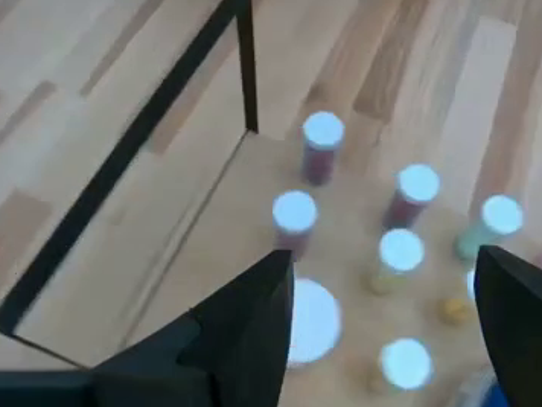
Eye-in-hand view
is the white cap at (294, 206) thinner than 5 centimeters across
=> yes
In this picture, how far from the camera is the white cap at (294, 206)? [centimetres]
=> approximately 30.0 centimeters
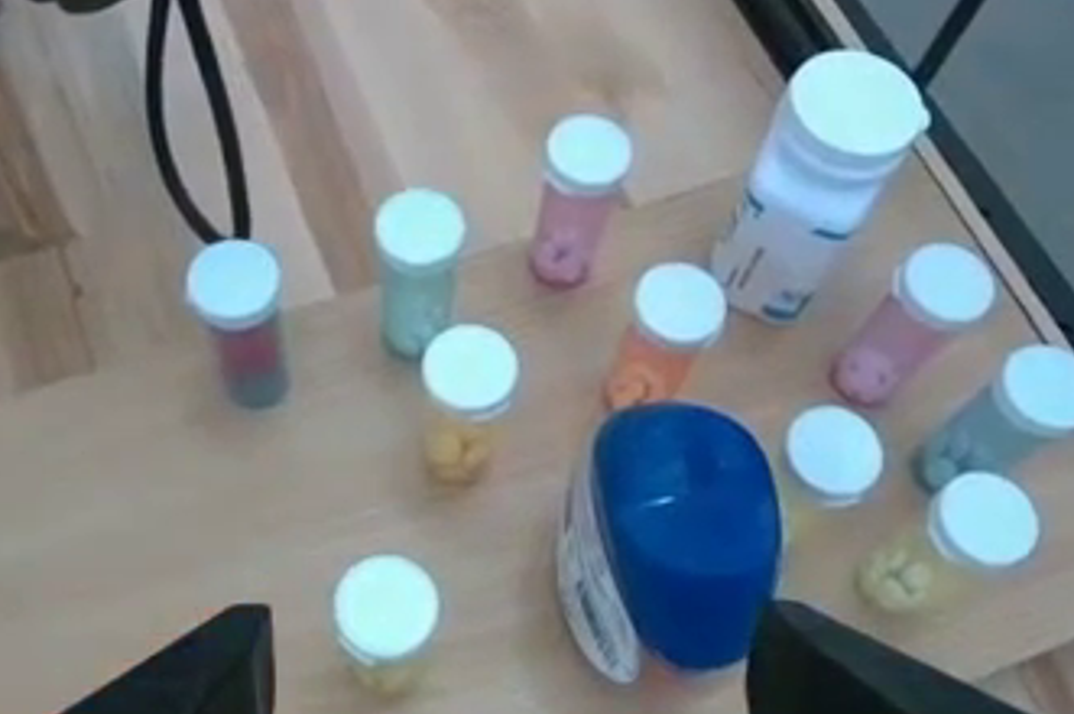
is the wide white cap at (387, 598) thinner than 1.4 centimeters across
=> no
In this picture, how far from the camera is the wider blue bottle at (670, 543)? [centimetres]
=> approximately 24.4 centimeters
